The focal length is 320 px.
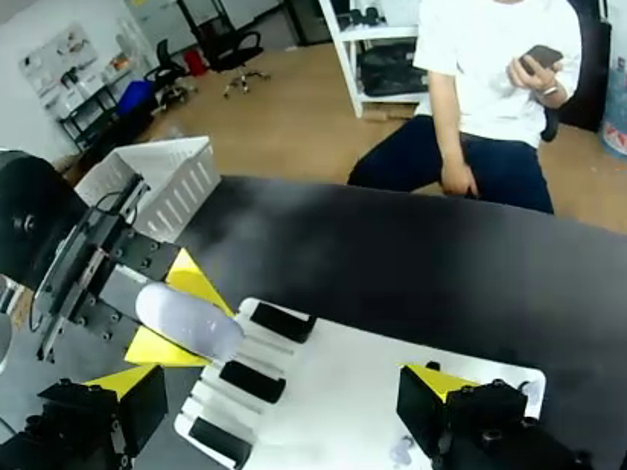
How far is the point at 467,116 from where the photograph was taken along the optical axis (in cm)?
78.8

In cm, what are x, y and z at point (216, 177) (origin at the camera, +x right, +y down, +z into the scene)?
(-15.5, -9.5, 50.1)

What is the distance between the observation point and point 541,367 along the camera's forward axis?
20.2 cm

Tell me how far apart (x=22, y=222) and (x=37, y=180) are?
2.5 centimetres

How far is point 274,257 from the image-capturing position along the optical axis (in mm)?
367

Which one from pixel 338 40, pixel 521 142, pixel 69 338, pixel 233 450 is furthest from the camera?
pixel 338 40

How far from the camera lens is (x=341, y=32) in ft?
5.043

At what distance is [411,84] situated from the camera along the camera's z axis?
1658 millimetres

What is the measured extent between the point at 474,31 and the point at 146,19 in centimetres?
498.4

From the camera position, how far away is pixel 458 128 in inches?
31.92

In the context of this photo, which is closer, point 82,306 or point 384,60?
point 82,306

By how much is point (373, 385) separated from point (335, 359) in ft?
0.135

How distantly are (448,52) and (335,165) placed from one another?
39.80 inches

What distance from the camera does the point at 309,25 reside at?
10.733 ft

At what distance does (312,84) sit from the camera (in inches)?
100.08

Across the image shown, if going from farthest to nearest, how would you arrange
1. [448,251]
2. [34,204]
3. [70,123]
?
[70,123] → [448,251] → [34,204]

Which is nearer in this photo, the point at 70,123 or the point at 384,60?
the point at 384,60

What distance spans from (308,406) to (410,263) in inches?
6.55

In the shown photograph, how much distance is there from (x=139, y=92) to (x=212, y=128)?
156.4 cm

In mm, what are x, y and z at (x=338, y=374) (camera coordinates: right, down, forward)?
(22, 116, 249)

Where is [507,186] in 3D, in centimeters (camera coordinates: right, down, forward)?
(47.8, -12.7, 68.6)

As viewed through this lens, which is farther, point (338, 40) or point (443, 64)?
point (338, 40)

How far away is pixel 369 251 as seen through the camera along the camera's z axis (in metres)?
0.334
